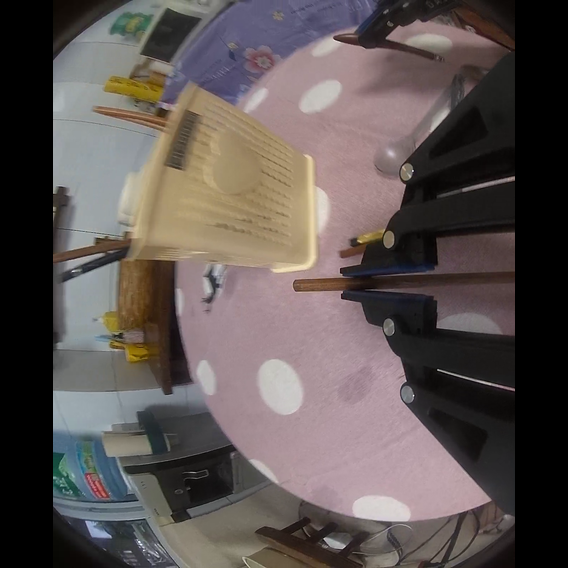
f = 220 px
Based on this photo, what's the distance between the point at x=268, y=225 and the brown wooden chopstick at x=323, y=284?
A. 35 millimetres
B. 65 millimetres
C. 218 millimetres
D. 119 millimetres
B.
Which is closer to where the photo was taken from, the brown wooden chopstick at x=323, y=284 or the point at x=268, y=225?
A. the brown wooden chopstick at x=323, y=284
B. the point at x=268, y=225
A.
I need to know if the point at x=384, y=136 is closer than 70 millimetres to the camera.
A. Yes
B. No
B.
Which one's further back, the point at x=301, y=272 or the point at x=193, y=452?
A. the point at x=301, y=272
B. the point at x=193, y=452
B.
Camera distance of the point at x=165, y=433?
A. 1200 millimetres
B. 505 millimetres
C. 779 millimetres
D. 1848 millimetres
B.
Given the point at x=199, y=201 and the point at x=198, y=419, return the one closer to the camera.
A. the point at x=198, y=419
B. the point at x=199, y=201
B.
